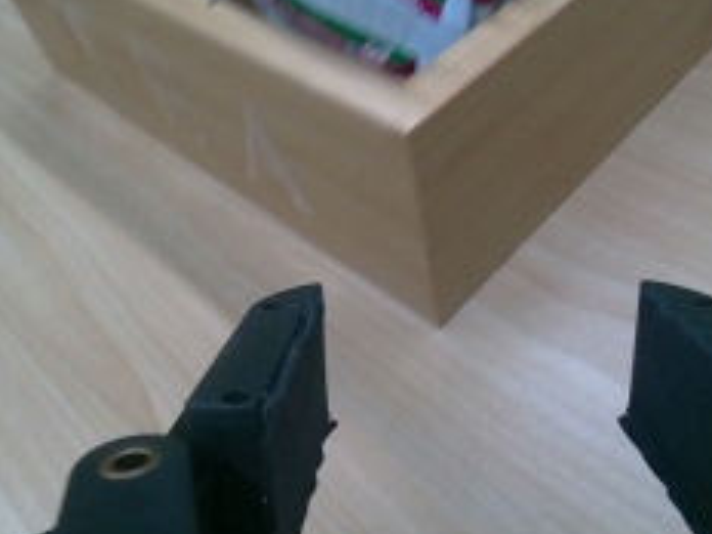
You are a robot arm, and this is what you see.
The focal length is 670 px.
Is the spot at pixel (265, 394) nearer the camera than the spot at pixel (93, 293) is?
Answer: Yes
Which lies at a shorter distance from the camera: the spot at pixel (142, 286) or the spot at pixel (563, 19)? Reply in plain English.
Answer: The spot at pixel (563, 19), by the look of it.
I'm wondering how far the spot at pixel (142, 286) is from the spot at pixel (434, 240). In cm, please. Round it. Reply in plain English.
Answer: It comes to 11 centimeters.
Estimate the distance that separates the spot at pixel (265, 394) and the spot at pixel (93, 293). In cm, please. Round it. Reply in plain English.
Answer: Somewhere around 17 centimeters.
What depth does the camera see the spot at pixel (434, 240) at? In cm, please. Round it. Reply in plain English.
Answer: 17 centimeters.
